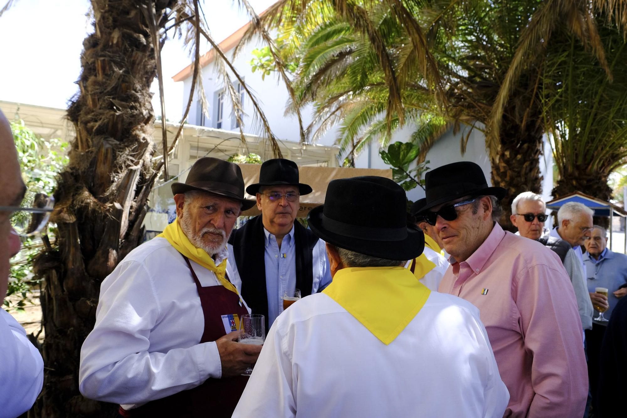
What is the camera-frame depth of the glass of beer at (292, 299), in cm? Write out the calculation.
Edges: (282, 303), (300, 290)
True size across the line of sight ≈ 14.7 cm
Apparent size = √((300 − 282)² + (303 − 290)²) = 22 px
Focal length ≈ 460 px
Distance from the camera = focal length × true size / apparent size = 460 × 14.7 / 22 = 307.4 cm
